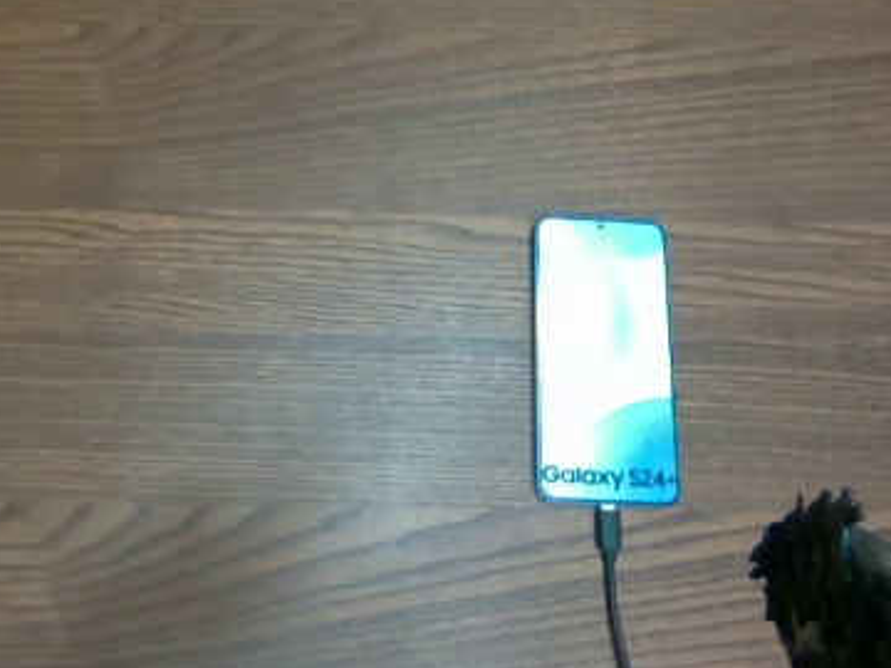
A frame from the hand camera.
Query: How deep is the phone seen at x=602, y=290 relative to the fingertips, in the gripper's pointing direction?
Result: Around 33.5 cm forward.
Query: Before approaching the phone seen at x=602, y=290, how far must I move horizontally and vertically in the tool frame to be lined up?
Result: Move the gripper 14.9 cm to the right and 13.5 cm down.
